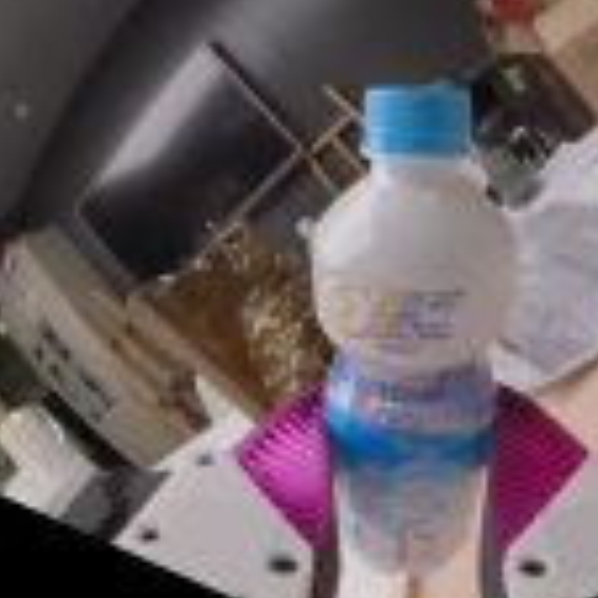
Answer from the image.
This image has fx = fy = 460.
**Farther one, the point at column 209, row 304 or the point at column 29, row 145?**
Seen from the camera, of the point at column 209, row 304 and the point at column 29, row 145 the further one is the point at column 29, row 145.

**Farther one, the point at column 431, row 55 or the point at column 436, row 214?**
Seen from the camera, of the point at column 431, row 55 and the point at column 436, row 214 the further one is the point at column 431, row 55.

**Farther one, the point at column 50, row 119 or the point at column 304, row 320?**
Seen from the camera, of the point at column 50, row 119 and the point at column 304, row 320 the further one is the point at column 50, row 119.

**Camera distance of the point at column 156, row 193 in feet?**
The point at column 156, row 193 appears at a camera distance of 8.9 ft.

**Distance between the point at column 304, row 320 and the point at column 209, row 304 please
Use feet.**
The segment joining the point at column 304, row 320 and the point at column 209, row 304 has a length of 0.5 ft.

